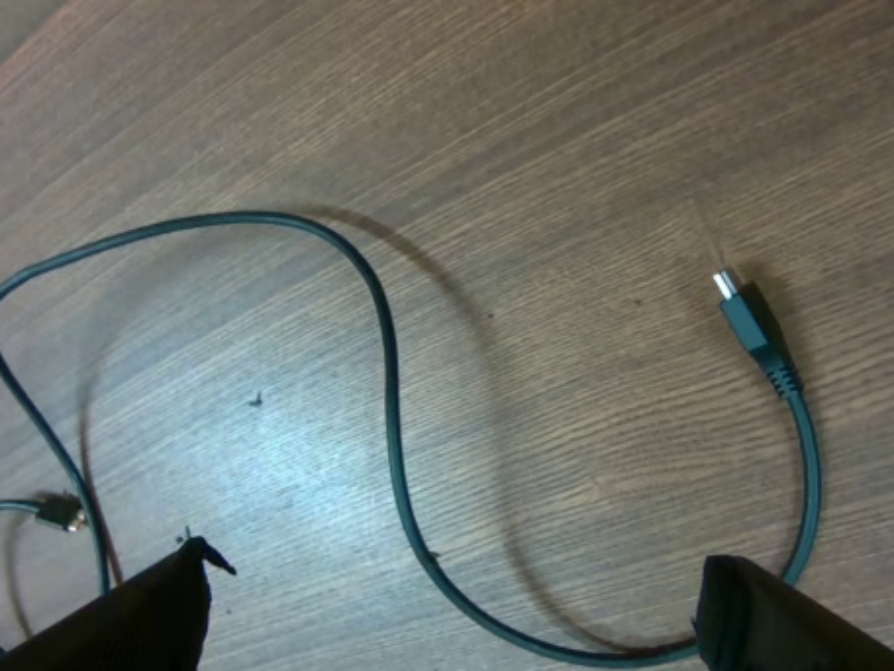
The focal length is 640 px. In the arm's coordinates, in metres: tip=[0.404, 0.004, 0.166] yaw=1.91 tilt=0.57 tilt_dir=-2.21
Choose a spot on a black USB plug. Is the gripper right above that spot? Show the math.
Black USB plug: pixel (749, 316)
Going straight down, the gripper lands at: (607, 454)
Gap right in the image ≈ 0.052 m
Gap up in the image ≈ 0.054 m
Image right, in the arm's axes = (cos(yaw), sin(yaw)) = (cos(1.91), sin(1.91)) = (-0.333, 0.943)
Image up, in the arm's axes = (-sin(yaw), cos(yaw)) = (-0.943, -0.333)
Move = gap right × image right + gap up × image up = 0.052 × (-0.333, 0.943) + 0.054 × (-0.943, -0.333) = (-0.068, 0.031) m
New position = tip + move = (0.404, 0.004) + (-0.068, 0.031) = (0.336, 0.035) m
Length of the move = √((-0.068)² + 0.031²) = 0.075 m
Lined up (within 0.02 m)? 0.075 ≥ 0.02, so no
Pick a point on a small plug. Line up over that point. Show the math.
Small plug: pixel (61, 513)
Going straight down, the gripper lands at: (607, 454)
Gap right in the image ≈ -0.314 m
Gap up in the image ≈ -0.051 m
Image right, in the arm's axes = (cos(yaw), sin(yaw)) = (cos(1.91), sin(1.91)) = (-0.333, 0.943)
Image up, in the arm's axes = (-sin(yaw), cos(yaw)) = (-0.943, -0.333)
Move = gap right × image right + gap up × image up = -0.314 × (-0.333, 0.943) + (-0.051) × (-0.943, -0.333) = (0.153, -0.279) m
New position = tip + move = (0.404, 0.004) + (0.153, -0.279) = (0.557, -0.275) m
Length of the move = √(0.153² + (-0.279)²) = 0.318 m
Lined up to begin with (within 0.02 m)? 0.318 ≥ 0.02, so no
